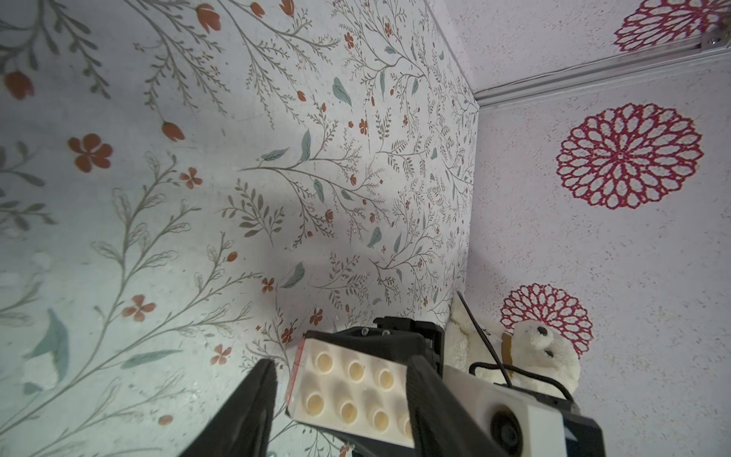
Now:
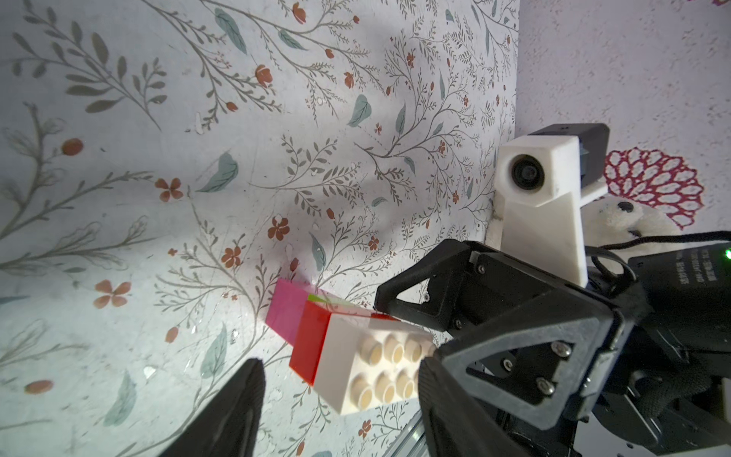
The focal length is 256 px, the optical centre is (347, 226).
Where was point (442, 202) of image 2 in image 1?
[416, 304]
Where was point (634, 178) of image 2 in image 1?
[549, 307]
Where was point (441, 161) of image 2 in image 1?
[418, 273]
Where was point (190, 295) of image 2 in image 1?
hidden
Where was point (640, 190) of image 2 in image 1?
[553, 317]
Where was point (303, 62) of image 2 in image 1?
[350, 207]
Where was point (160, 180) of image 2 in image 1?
[266, 279]
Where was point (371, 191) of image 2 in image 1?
[373, 293]
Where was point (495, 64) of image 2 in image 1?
[457, 206]
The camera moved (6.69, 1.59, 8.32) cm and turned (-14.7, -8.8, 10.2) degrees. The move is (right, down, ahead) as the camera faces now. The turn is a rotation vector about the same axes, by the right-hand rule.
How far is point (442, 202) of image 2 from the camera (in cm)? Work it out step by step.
Same point in image 1: (416, 304)
Lens distortion: small
Corrected for the turn = (416, 304) rotated by (14.7, 8.8, -10.2) degrees = (464, 222)
Shift in x = 464 - 442 = 22 px
Pixels from centre = 464 - 347 = 117 px
Depth = (focal length * move right - pixels from centre * move ahead) / shift = (256 * 6.69 - 117 * 8.32) / 22 = (1712.64 - 973.44) / 22 = 739.2 / 22 = 33.6 cm
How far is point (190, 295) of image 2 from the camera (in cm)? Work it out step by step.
Same point in image 1: hidden, so can't triangulate
Depth ≈ 14.3 cm
